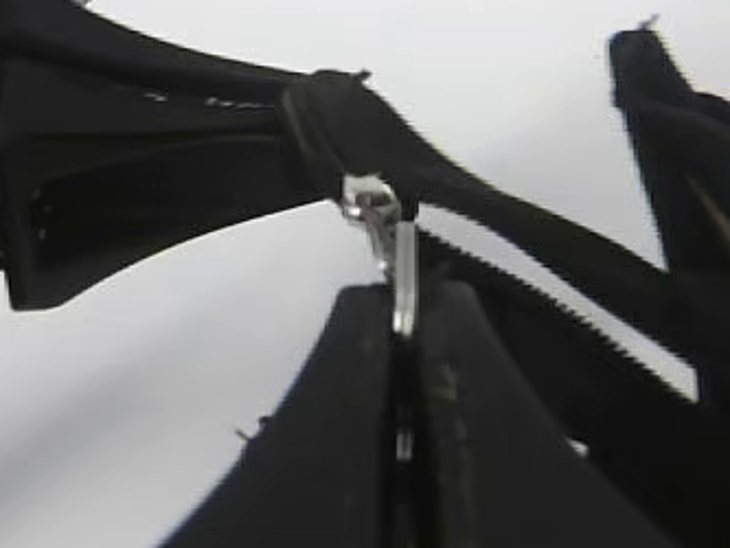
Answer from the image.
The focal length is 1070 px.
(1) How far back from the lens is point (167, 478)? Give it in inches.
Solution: About 16.3 inches.
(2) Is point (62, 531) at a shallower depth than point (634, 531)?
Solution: No.
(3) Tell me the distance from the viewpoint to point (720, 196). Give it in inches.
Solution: About 7.0 inches.
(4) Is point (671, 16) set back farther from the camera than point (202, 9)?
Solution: No.
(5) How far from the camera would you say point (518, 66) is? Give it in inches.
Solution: About 17.2 inches.
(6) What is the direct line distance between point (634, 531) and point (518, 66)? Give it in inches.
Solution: About 14.9 inches.
